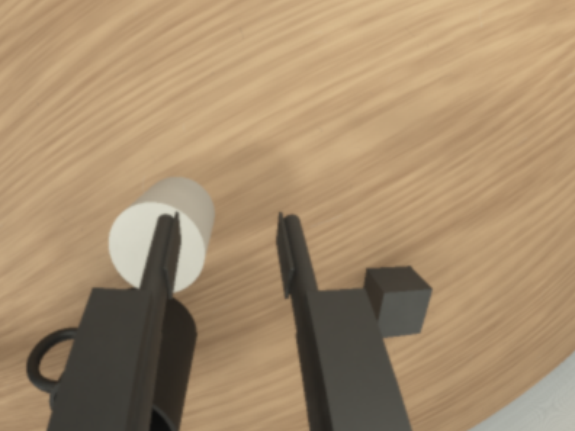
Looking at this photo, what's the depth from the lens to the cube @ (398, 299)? about 0.223 meters
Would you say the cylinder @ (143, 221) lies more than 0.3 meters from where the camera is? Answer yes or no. no
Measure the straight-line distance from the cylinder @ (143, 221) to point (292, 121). about 0.114 meters
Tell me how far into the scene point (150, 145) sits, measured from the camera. about 0.209 meters
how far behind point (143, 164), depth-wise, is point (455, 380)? about 0.104 meters
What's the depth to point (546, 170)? about 0.255 meters
